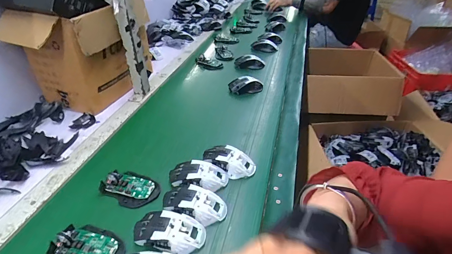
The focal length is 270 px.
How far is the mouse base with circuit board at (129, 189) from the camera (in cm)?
52.4
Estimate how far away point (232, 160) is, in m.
0.554
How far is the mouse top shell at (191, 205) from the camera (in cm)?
48.2
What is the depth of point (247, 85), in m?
0.844
